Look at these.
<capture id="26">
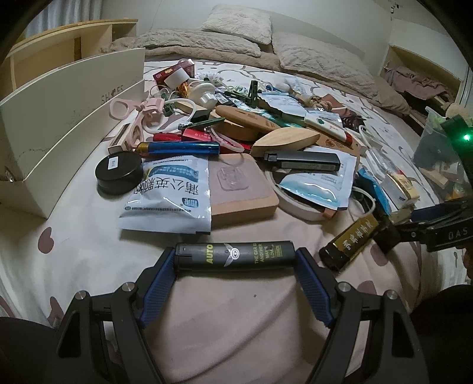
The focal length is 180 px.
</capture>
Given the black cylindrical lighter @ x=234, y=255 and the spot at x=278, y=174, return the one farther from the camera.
the spot at x=278, y=174
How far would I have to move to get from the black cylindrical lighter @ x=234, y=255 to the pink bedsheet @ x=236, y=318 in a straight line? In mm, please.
39 mm
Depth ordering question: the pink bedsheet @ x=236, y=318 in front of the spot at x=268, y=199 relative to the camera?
yes
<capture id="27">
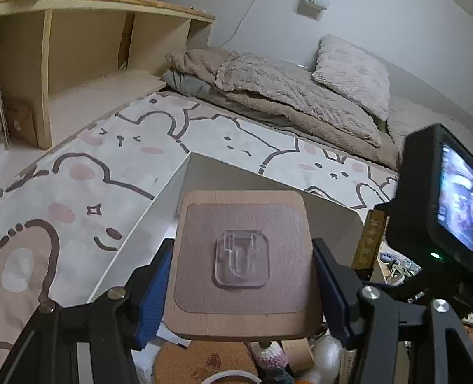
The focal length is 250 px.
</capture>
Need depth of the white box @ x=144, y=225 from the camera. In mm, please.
218 mm
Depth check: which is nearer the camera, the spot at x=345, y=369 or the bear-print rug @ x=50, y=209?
the spot at x=345, y=369
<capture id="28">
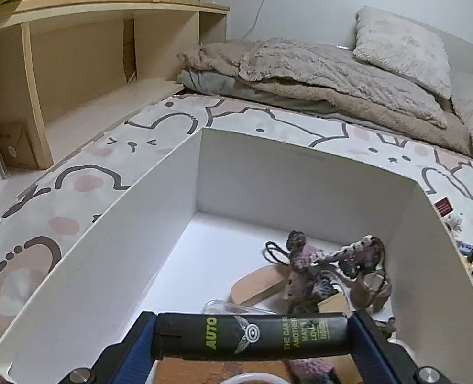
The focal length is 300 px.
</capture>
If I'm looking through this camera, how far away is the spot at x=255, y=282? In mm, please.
268 mm
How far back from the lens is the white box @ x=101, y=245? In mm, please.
174 mm
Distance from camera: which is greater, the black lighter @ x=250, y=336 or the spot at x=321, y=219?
the spot at x=321, y=219
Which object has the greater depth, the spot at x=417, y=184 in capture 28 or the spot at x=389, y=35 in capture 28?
the spot at x=389, y=35 in capture 28
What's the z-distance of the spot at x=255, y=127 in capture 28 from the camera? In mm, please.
682 mm
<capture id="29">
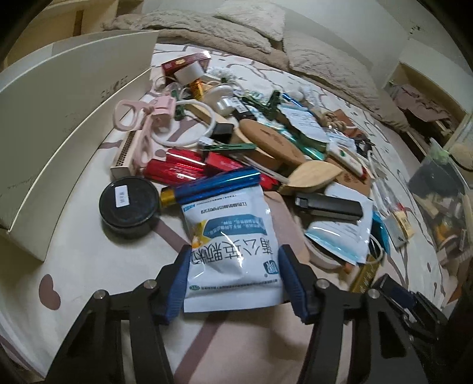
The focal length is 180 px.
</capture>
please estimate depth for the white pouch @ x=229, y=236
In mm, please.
108 mm
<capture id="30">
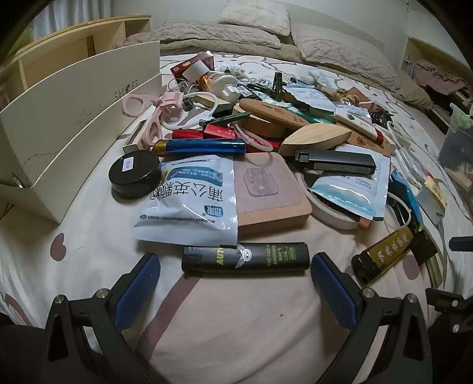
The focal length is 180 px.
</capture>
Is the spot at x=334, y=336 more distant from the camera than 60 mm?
yes
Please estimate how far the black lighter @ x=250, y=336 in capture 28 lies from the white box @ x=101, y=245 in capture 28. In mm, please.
121 mm
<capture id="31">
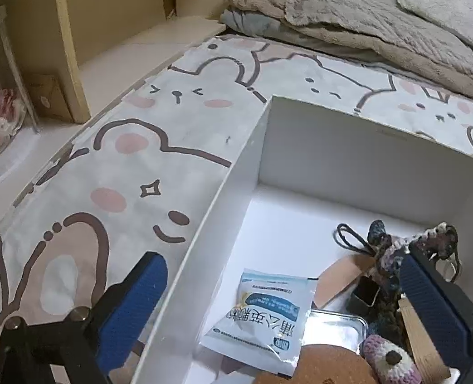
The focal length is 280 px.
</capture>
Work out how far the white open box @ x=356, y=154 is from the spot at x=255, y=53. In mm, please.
467 mm
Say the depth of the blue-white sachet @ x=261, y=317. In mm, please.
186 mm
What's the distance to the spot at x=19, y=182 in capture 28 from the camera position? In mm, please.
381 mm
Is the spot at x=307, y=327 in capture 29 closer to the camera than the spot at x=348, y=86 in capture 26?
yes
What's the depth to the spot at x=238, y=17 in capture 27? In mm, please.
1038 mm
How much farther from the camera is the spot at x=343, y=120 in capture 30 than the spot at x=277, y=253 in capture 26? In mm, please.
81 mm
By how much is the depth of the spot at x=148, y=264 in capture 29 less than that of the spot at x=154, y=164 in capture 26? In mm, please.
36 mm
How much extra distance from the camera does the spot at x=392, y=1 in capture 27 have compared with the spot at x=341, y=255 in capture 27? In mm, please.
468 mm
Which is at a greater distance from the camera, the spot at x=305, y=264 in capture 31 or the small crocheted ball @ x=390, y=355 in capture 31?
the spot at x=305, y=264 in capture 31
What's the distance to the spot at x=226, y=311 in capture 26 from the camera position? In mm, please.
94 mm
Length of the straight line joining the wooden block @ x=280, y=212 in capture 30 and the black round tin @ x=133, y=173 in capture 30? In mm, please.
118 mm
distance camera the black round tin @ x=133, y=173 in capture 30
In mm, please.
131 mm
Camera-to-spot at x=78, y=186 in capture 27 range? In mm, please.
348 mm
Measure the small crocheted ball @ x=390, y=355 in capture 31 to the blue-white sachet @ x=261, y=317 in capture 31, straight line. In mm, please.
97 mm
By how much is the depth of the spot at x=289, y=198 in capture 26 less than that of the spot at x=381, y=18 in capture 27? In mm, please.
742 mm
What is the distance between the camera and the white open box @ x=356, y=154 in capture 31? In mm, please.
265 mm
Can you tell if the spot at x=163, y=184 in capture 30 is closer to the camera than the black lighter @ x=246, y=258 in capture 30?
no
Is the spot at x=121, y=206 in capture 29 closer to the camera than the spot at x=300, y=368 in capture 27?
yes
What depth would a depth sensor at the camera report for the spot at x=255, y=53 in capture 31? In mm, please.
617 mm
